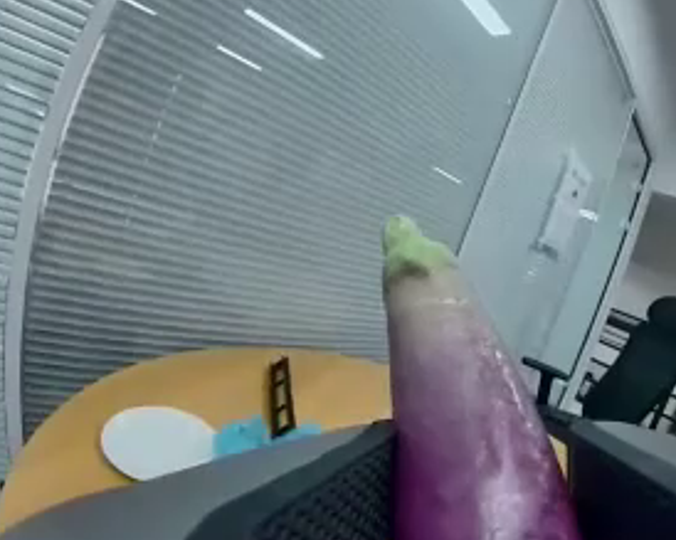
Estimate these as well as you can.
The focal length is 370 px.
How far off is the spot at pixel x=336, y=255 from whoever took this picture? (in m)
0.998 m.
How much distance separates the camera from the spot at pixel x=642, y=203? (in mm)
2264 mm.
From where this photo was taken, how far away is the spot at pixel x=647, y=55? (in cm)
155.7 cm.
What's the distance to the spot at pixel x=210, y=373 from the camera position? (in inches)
29.0 in.
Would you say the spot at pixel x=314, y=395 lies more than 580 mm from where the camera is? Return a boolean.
True
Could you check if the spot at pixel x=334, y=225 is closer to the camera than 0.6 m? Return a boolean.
False
